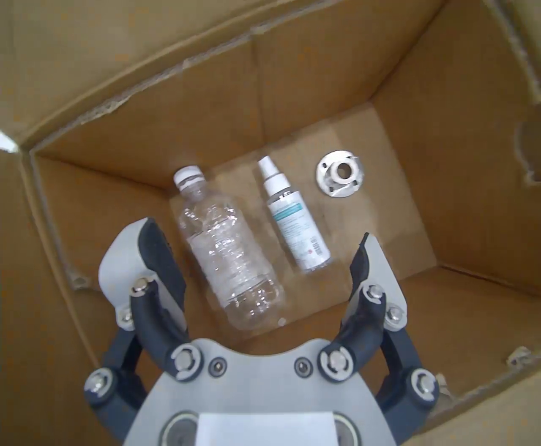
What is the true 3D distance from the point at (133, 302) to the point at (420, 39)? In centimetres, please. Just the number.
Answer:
32.2
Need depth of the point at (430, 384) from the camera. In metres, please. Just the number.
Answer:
0.061
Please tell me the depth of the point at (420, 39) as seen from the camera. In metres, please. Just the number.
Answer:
0.185
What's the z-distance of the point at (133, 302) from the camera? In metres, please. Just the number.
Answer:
0.072
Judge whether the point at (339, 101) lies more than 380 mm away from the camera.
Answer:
Nope.
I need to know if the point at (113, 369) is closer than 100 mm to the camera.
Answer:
Yep.
